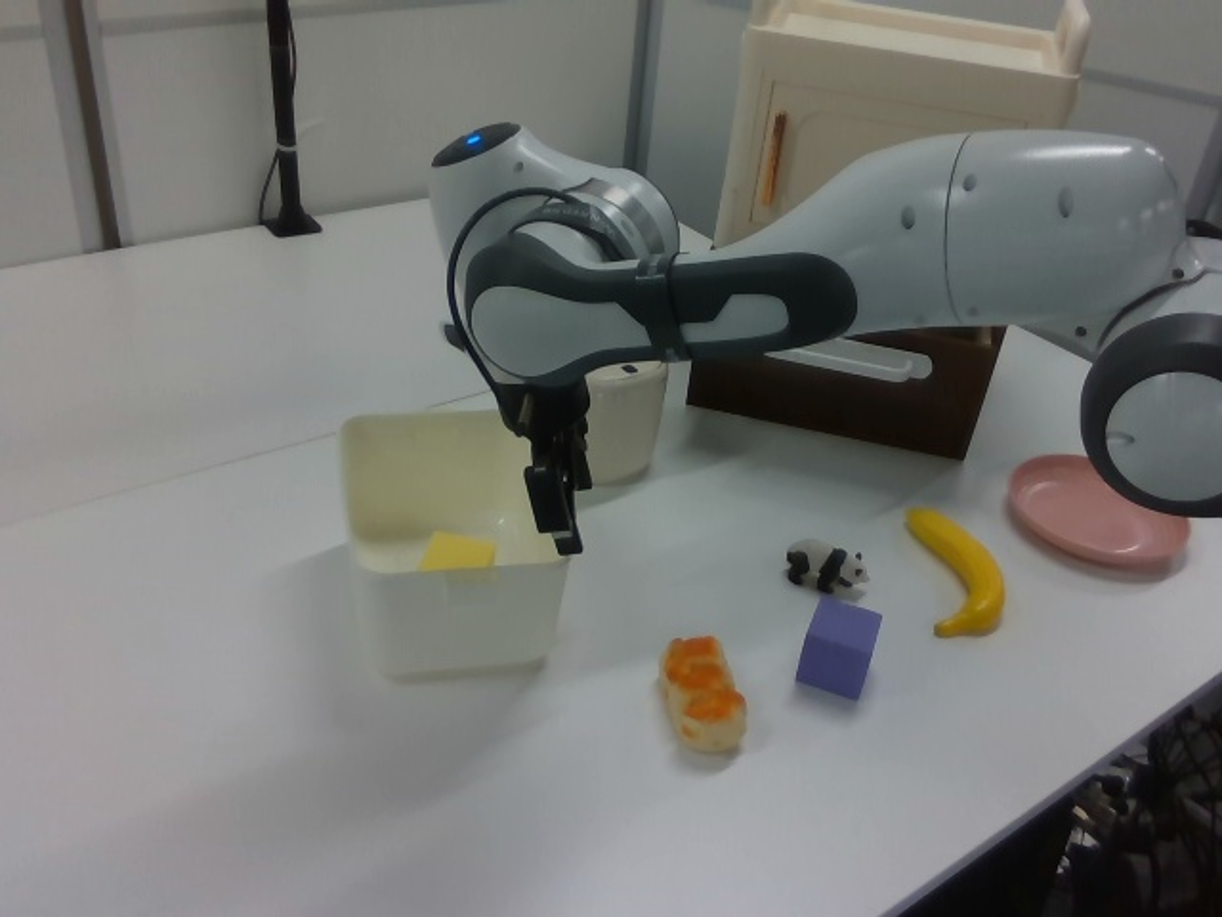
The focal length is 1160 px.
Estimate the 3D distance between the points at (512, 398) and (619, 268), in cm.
22.9
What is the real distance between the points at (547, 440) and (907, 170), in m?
0.377
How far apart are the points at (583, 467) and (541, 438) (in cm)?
12.2
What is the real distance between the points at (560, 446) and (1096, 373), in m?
0.448
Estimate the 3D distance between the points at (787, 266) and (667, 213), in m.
0.173
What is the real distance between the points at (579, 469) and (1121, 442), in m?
0.543
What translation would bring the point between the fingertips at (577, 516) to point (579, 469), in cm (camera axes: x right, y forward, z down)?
0.1, 2.3, -4.2
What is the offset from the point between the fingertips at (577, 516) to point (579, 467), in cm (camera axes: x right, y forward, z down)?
0.1, 2.1, -4.3
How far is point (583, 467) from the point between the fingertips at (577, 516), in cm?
4.8
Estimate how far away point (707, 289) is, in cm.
67.5
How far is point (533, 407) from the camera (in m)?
0.907
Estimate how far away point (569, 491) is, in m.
0.947
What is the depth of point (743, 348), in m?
0.691
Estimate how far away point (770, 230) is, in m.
0.674
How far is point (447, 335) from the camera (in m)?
0.949
